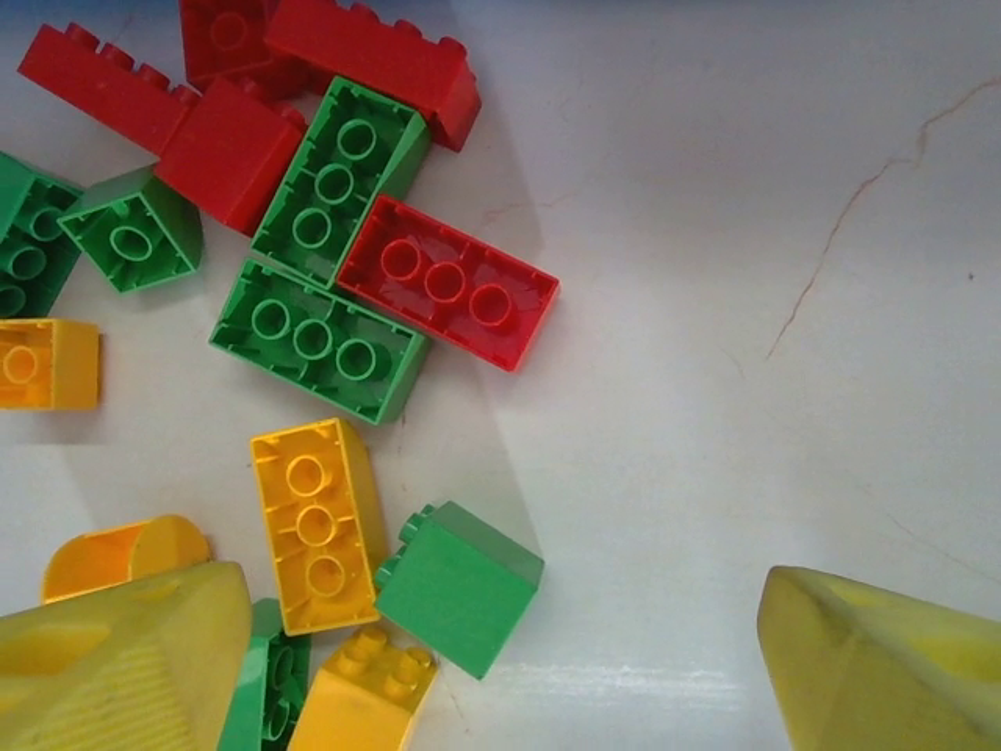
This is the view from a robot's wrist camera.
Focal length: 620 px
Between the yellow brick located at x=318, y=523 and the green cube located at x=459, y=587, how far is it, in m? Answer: 0.053
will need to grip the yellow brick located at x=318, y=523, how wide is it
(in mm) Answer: 37
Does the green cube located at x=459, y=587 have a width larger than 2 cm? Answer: yes
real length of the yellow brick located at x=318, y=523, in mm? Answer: 64
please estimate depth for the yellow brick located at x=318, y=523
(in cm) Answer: 19.8
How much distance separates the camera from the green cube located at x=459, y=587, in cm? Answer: 17.6
